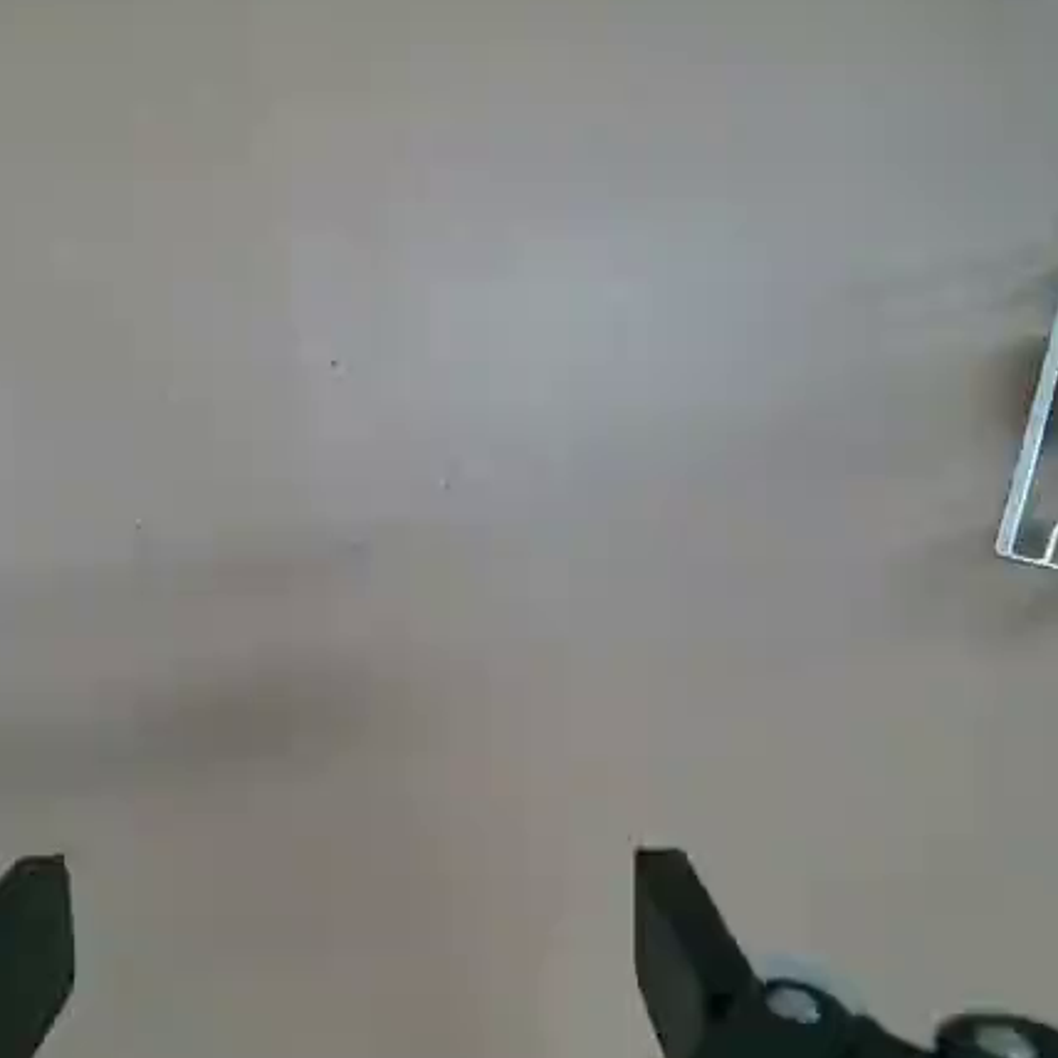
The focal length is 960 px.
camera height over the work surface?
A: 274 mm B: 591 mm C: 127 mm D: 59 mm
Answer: B
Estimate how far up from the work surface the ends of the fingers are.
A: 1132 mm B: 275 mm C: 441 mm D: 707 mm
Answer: C
